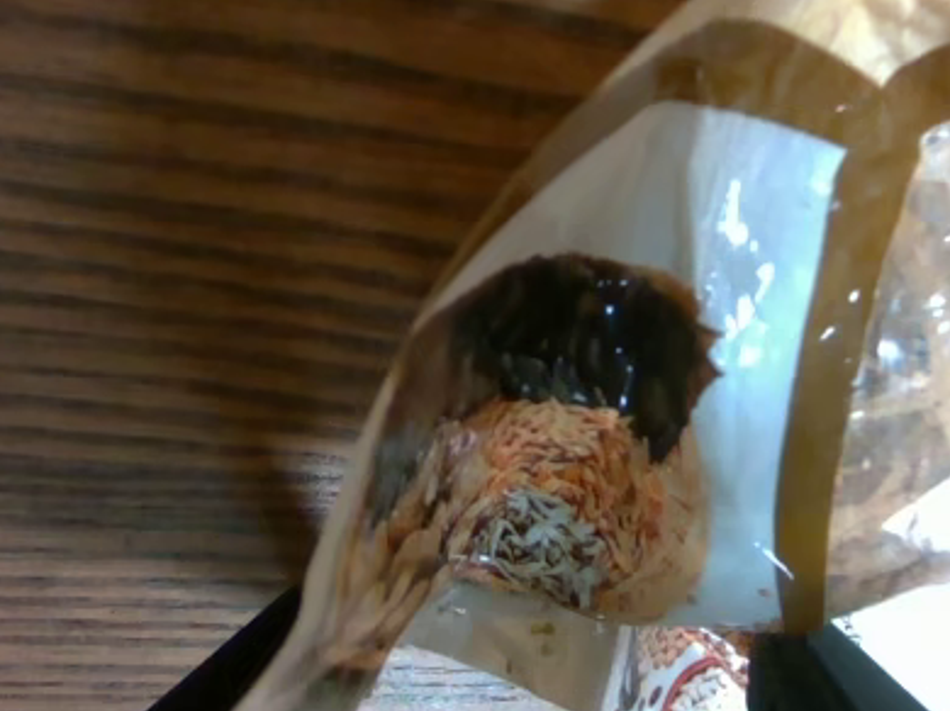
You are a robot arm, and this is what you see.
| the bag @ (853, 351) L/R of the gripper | Right |
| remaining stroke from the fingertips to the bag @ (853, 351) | 0.7 cm |
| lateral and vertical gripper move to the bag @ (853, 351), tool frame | Right by 3.6 cm; up by 3.4 cm |
